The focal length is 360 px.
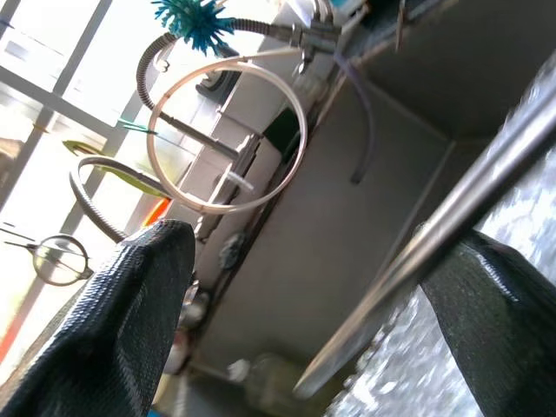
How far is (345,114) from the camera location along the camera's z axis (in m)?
0.542

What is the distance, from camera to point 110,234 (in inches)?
14.53

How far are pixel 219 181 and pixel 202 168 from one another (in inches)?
1.37

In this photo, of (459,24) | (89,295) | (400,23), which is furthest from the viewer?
(400,23)

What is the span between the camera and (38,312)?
57.3cm

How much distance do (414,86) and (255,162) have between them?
26.4cm

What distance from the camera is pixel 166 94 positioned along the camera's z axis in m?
0.495

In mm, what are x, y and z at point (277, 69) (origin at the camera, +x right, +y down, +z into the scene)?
(-6, -229, 573)

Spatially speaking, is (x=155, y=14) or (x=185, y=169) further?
(x=185, y=169)

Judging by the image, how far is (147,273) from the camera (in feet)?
0.219

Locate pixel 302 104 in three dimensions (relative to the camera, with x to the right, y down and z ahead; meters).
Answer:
(0.035, -0.165, 0.559)

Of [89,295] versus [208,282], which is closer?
[89,295]

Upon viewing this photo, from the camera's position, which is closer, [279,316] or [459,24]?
[459,24]

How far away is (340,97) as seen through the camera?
1.757 feet

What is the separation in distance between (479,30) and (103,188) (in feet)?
1.838

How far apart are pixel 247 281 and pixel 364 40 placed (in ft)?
1.313

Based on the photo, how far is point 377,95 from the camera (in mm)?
540

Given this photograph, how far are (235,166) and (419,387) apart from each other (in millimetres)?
457

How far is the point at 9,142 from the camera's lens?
53.9 centimetres

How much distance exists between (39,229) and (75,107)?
0.208m

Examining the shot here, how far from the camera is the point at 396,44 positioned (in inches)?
14.90

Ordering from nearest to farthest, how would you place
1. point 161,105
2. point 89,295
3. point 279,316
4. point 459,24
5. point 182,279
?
1. point 89,295
2. point 182,279
3. point 459,24
4. point 161,105
5. point 279,316

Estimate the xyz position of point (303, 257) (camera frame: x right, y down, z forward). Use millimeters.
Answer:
(37, 82, 561)
